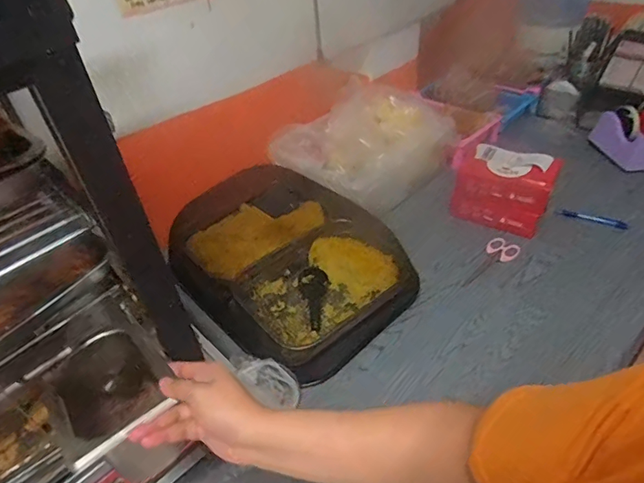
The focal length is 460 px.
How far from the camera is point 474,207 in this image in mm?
958

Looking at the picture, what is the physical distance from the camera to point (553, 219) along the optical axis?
1.044 metres

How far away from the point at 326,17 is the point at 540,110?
712 millimetres

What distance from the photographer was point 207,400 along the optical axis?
0.399 m

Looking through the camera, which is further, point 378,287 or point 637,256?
point 637,256

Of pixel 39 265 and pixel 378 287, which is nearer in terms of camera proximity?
pixel 39 265

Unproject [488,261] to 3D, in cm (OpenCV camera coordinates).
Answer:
(32.1, 3.9, 89.0)

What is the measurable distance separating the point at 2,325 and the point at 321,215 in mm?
627

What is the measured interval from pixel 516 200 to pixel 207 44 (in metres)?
0.793

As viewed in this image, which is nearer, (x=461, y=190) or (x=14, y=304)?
(x=14, y=304)

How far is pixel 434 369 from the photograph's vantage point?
74.3 centimetres

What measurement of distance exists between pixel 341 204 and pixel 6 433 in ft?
1.998

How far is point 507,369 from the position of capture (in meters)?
0.736

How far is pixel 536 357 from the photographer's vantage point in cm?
75.6

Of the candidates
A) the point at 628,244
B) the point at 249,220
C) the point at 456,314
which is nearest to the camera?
the point at 456,314

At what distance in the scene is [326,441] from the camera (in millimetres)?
390

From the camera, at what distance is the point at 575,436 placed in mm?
280

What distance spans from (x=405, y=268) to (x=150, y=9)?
76.1cm

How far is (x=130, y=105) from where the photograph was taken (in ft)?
3.447

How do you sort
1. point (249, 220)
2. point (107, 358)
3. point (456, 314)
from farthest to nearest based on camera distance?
point (249, 220) > point (456, 314) > point (107, 358)

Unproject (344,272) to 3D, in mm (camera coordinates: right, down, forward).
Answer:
(44, 59, 881)

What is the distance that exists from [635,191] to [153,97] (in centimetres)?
115.0

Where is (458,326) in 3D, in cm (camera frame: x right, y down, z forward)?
(23.3, 14.5, 78.7)
